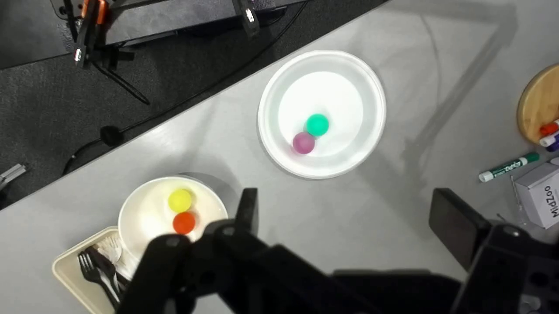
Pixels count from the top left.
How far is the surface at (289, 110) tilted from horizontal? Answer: 2°.
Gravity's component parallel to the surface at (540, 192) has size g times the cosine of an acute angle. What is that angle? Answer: 88°.
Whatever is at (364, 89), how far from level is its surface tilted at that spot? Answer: 42°.
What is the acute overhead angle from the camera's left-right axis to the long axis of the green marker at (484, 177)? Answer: 22°.
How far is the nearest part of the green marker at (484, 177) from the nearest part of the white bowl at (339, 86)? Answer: 0.239 m.
